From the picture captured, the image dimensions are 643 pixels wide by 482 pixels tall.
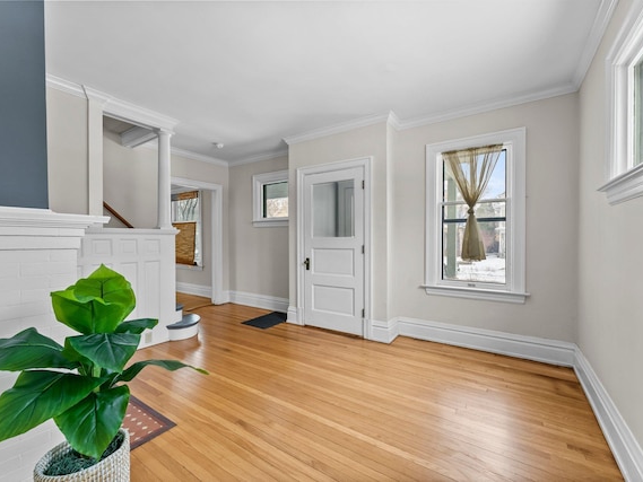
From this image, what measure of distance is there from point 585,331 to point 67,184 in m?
4.51

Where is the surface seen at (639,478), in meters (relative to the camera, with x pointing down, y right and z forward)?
(1.05, 1.41, 1.36)

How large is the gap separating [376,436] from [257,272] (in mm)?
3555

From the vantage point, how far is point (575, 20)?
193 cm

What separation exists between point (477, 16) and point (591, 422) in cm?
264

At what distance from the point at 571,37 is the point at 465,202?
4.97ft

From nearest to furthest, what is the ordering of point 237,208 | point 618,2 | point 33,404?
point 33,404, point 618,2, point 237,208

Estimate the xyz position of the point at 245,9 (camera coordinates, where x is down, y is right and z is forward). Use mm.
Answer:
(-1400, -461, 1787)

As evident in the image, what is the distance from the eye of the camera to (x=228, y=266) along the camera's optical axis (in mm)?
5259

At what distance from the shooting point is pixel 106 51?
2154 millimetres

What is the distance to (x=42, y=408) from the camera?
2.85 ft

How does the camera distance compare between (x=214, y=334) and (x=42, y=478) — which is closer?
(x=42, y=478)

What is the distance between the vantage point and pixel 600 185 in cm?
204

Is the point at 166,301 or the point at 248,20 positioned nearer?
the point at 248,20

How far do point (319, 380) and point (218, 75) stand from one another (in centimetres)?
270

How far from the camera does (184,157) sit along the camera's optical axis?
462cm

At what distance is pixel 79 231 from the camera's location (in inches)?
59.0

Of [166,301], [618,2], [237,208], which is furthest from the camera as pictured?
[237,208]

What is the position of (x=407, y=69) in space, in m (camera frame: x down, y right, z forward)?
(-1.41, 0.70, 2.46)

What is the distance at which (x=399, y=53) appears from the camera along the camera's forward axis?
2.25 m

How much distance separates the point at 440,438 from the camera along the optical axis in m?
1.77

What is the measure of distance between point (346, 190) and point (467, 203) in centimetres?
134

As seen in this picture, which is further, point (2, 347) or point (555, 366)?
point (555, 366)
